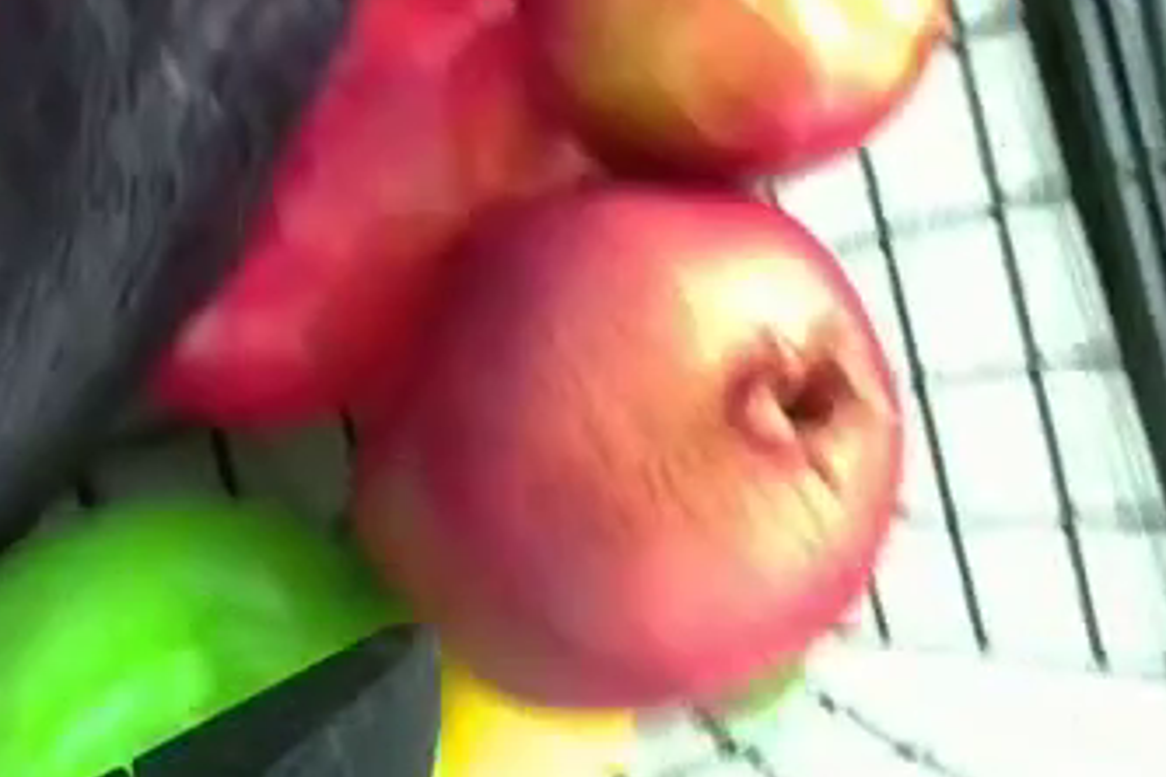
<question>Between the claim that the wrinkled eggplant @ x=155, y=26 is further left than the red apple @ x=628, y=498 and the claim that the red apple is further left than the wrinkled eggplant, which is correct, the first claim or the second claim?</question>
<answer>the first claim</answer>
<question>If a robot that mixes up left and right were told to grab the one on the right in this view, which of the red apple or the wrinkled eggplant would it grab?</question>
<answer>the wrinkled eggplant</answer>
